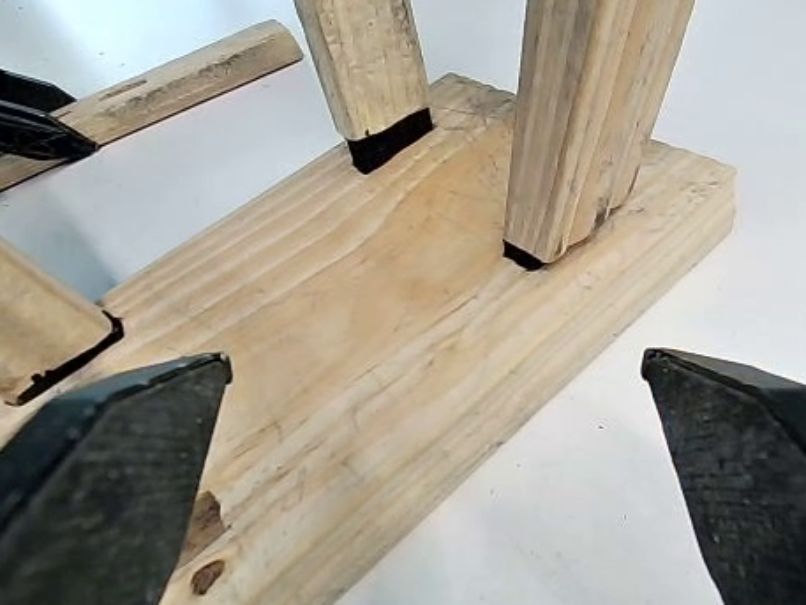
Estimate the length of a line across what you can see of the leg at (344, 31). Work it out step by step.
Real size ~ 3.9 cm
Opposite edges: (309, 43), (410, 9)
Size in the image = sqrt((410 - 309)**2 + (43 - 9)**2) = 107 px
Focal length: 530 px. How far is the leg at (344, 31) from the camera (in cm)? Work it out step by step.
Distance = focal length * real size / size in the image = 530 * 3.9 / 107 = 19.3 cm
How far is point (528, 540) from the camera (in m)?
0.14
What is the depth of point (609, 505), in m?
0.14
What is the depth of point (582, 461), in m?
0.15
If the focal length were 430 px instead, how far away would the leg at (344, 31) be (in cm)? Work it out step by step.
Distance = focal length * real size / size in the image = 430 * 3.9 / 107 = 15.7 cm
